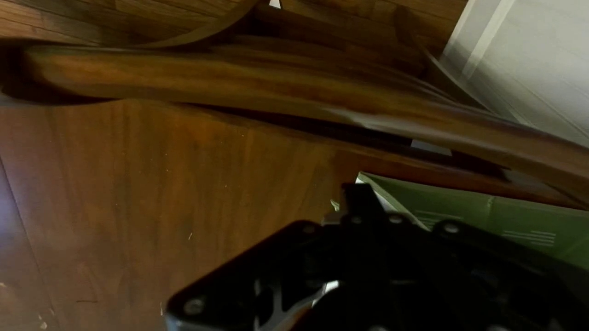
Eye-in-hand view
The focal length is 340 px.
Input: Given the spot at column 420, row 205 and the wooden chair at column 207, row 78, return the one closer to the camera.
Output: The wooden chair at column 207, row 78
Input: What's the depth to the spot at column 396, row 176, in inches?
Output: 14.6 in
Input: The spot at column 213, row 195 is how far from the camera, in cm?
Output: 40.2 cm
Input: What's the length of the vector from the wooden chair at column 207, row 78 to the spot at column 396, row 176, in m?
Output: 0.282 m
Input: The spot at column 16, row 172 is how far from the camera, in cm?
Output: 39.7 cm
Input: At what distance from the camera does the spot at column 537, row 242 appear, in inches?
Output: 15.4 in
